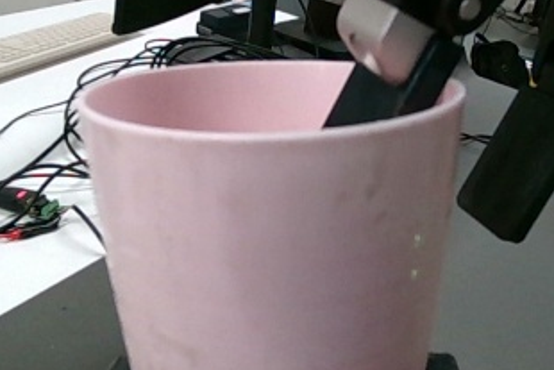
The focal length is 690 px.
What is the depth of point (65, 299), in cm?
65.4
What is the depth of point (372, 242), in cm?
10.2
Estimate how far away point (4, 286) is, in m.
0.663
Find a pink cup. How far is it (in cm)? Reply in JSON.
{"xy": [276, 242], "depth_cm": 9.7}
